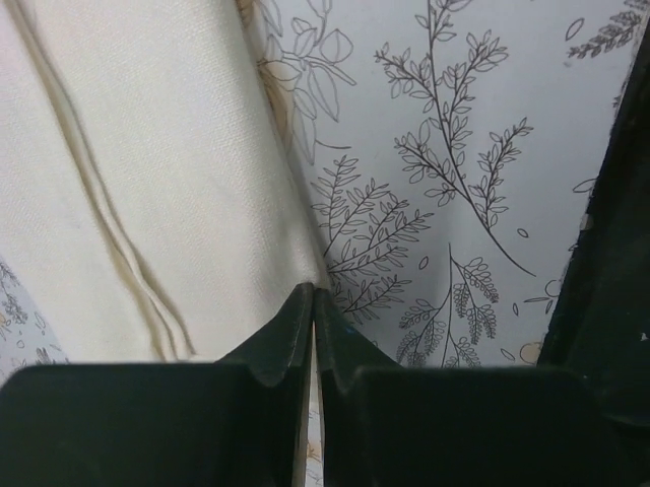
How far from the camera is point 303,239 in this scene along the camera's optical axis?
14.9 cm

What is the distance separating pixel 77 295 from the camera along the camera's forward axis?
192 mm

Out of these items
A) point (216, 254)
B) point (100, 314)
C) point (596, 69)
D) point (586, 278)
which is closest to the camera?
point (596, 69)

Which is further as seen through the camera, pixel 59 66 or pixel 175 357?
pixel 175 357

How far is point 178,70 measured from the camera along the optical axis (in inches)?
5.05

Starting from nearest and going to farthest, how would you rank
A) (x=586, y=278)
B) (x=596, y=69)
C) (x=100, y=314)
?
(x=596, y=69), (x=586, y=278), (x=100, y=314)

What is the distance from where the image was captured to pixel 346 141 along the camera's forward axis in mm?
131

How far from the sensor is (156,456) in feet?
0.096

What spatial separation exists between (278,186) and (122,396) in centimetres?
11.2

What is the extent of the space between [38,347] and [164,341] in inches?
4.79

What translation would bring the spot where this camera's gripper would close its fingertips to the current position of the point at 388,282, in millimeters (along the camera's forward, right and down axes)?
(3, 29, -4)

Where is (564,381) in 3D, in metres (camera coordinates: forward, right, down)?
(0.033, 0.021, 0.011)

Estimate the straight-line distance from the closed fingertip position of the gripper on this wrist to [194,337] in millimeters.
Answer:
73

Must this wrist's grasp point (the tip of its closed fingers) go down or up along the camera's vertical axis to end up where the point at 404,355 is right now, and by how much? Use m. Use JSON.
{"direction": "down", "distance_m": 0.027}

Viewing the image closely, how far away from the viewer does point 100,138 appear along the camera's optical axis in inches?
5.95

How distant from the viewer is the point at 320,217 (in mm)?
147

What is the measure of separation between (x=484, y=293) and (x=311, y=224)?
0.068 meters

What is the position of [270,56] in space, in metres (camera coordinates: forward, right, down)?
(0.125, -0.015, -0.060)

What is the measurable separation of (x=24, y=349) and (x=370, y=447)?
30.3 cm

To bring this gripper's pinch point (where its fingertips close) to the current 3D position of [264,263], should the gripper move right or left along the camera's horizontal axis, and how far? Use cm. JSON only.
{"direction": "left", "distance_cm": 1.8}

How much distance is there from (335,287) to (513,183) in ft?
0.245

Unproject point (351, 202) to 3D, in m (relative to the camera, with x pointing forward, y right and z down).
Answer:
(0.141, 0.012, -0.016)

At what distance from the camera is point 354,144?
131mm

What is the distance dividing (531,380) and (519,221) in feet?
0.351

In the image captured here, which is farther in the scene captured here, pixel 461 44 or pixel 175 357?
pixel 175 357

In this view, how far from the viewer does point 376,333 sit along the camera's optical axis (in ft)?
0.542

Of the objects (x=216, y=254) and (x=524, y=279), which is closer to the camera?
(x=524, y=279)
